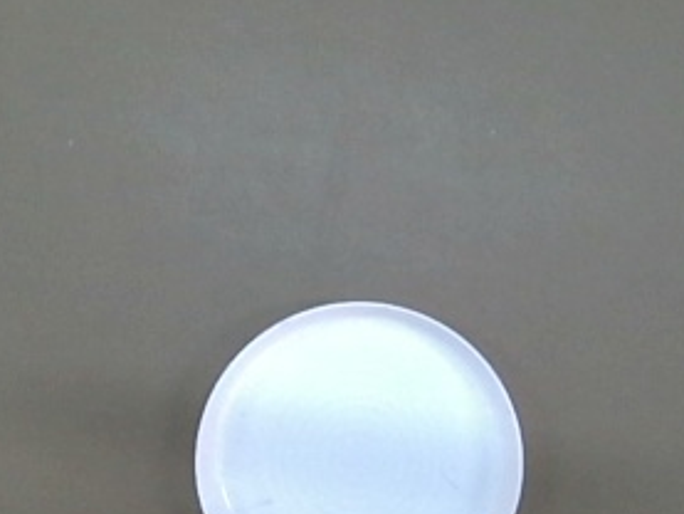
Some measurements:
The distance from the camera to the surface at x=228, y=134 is 55.3 centimetres.
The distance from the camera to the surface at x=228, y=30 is 55.5 centimetres.
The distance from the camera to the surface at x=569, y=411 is 55.1 centimetres.
